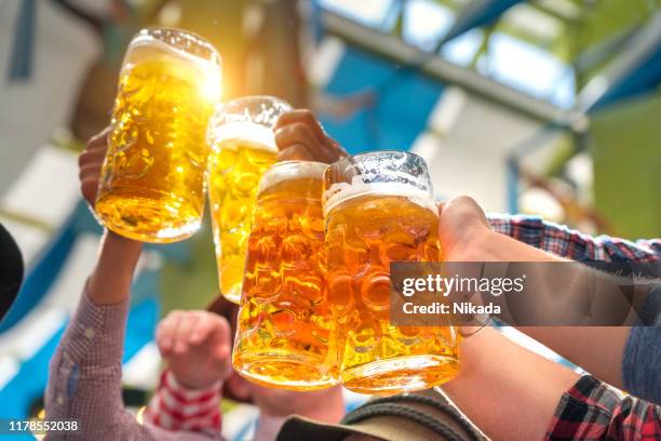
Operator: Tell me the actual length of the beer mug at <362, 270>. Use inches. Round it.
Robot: My estimate is 8 in.
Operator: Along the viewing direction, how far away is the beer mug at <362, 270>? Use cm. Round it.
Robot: About 86 cm.
